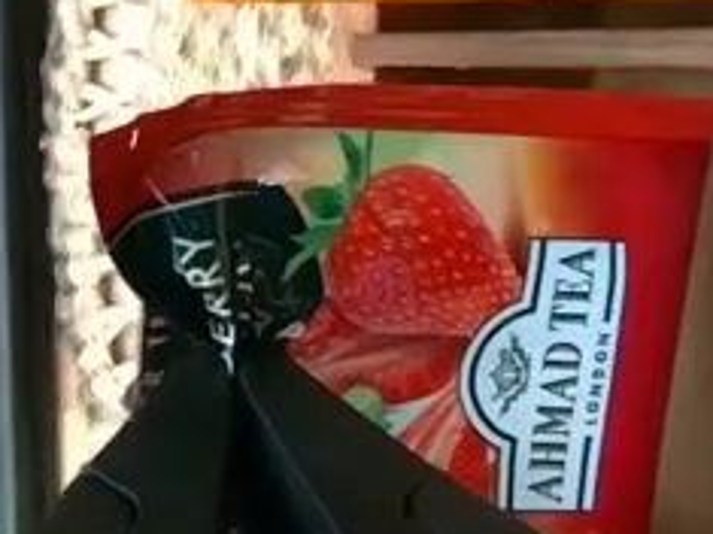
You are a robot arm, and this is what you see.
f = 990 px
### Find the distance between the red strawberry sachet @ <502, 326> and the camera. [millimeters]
116

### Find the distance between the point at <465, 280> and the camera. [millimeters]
114

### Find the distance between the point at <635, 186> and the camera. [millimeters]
116

